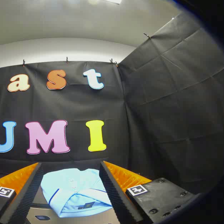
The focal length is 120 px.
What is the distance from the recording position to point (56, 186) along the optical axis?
11.73 inches

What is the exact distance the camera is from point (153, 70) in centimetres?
88.4

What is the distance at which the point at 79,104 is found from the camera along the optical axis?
998 mm

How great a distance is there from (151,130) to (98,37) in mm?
2329

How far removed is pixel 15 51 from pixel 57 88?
1415mm

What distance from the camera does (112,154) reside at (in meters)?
0.960

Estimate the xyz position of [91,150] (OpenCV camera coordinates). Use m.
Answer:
(-0.156, 0.356, 0.897)

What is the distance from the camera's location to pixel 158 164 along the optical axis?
77.9 cm

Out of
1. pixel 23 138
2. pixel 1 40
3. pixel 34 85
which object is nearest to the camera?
pixel 23 138

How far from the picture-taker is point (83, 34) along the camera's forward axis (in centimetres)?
183.4

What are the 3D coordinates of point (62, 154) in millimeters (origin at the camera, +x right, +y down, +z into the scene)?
(-363, 387, 790)

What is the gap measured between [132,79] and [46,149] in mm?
1048

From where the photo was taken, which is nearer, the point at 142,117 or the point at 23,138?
the point at 23,138

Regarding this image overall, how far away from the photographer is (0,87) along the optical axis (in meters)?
0.724

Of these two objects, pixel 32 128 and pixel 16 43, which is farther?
pixel 16 43

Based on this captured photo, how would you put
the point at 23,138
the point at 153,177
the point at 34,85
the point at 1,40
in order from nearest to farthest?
the point at 23,138 → the point at 153,177 → the point at 34,85 → the point at 1,40

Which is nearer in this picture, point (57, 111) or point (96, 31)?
point (57, 111)

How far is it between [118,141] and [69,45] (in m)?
1.942

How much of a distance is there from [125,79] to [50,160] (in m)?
1.116

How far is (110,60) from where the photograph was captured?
1.408 meters

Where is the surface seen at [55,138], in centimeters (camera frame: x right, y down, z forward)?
(-42.9, 24.5, 81.3)

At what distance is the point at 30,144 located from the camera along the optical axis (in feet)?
2.316

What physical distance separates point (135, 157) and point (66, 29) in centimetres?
251.9
